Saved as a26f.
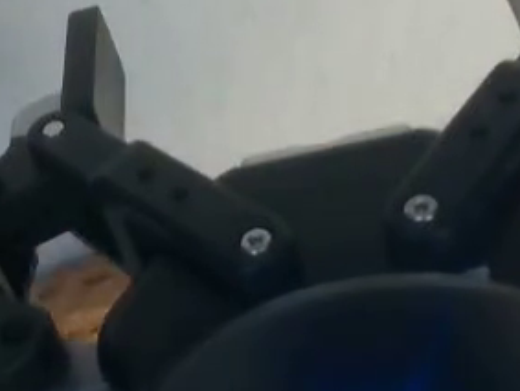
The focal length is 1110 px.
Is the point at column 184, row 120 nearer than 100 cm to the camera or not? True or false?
true

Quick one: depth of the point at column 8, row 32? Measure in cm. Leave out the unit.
40.2

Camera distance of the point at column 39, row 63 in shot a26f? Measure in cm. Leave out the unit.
41.4

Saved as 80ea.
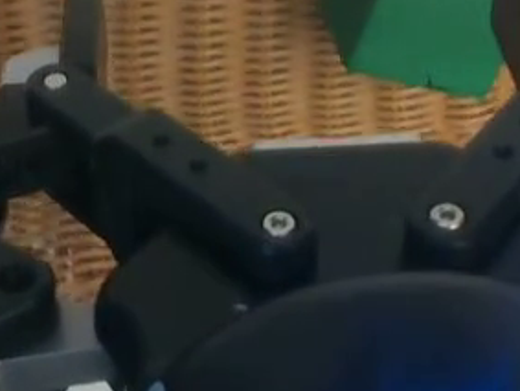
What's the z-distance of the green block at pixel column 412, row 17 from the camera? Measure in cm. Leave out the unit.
35.6

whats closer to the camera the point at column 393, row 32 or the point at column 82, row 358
point at column 82, row 358

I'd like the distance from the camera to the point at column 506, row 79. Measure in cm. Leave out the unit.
44.8

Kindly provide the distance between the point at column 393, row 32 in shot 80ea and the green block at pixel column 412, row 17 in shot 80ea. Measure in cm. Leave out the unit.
0.7

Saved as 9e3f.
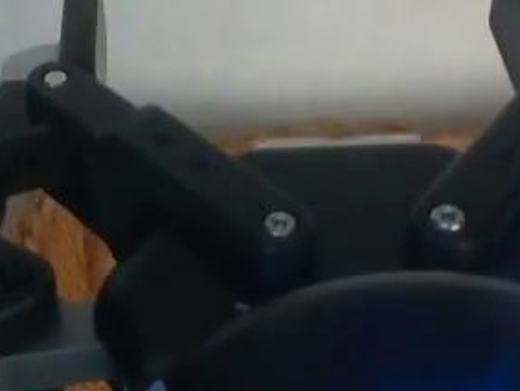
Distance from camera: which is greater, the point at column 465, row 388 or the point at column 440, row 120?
point at column 440, row 120

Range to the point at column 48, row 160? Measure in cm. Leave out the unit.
17.3

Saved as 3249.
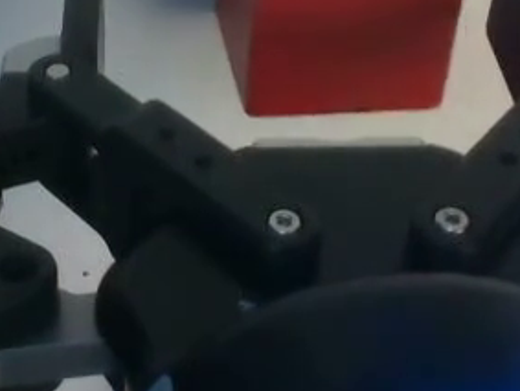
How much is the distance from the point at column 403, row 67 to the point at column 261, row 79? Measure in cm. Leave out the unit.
3.3

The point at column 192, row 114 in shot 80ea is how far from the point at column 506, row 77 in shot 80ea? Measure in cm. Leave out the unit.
12.3

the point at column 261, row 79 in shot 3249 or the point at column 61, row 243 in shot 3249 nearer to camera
point at column 261, row 79 in shot 3249

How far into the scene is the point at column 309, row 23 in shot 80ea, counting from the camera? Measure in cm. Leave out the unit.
41.8

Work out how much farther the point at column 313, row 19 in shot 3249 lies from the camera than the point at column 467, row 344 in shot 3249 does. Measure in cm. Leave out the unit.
13.6

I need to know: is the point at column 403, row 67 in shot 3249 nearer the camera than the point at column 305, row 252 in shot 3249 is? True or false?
false

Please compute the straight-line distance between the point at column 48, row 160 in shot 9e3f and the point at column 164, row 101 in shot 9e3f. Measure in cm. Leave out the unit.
27.6

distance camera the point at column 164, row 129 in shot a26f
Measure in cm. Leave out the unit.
44.5

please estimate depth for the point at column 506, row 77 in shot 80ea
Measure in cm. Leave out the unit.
44.7

